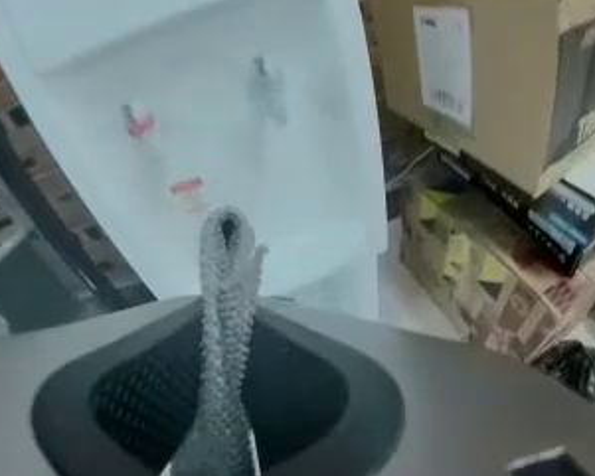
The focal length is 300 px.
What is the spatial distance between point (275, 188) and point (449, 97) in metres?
0.268

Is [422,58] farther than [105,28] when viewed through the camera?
Yes

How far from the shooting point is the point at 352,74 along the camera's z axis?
0.759 ft

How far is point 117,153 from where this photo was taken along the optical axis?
222 millimetres

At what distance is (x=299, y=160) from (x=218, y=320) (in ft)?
0.764

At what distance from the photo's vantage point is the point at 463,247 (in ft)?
1.747

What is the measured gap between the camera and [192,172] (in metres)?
0.277

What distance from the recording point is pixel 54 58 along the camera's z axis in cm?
14.3

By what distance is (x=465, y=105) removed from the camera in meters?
0.347

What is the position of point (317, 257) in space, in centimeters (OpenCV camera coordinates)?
(2.4, 2.4, 37.8)

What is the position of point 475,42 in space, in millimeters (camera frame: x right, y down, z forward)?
(211, -197, 273)

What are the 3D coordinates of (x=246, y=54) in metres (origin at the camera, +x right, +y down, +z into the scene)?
(-0.035, -0.140, 0.197)

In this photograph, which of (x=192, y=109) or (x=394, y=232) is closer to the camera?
(x=192, y=109)

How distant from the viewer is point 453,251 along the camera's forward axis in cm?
56.8

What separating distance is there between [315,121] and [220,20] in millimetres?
131

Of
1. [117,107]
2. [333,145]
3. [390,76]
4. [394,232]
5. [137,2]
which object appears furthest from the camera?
[394,232]

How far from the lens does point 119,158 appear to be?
0.741 feet

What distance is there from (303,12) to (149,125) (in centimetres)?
15.3

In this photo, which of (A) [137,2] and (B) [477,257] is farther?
(B) [477,257]

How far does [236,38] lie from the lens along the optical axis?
185 millimetres

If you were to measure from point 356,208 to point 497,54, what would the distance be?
23.0 centimetres

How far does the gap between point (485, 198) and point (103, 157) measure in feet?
2.010

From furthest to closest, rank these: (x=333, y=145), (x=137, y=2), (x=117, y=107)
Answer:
(x=333, y=145) → (x=117, y=107) → (x=137, y=2)
